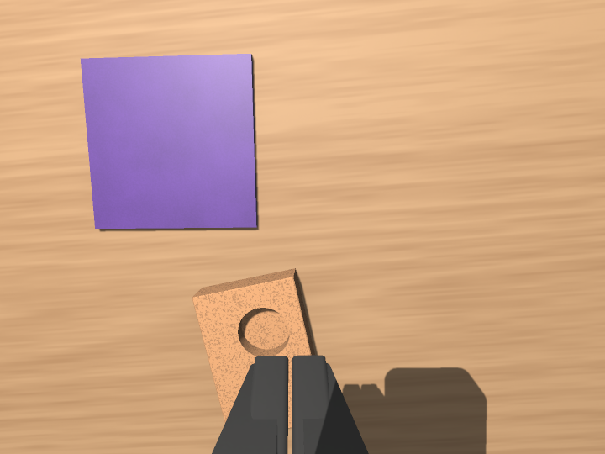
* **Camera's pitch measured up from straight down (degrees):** 8°
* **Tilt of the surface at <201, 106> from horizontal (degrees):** 0°
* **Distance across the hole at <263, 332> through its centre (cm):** 2.6 centimeters
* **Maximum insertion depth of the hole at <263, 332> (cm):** 0.9 centimeters
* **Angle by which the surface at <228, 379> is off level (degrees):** 0°
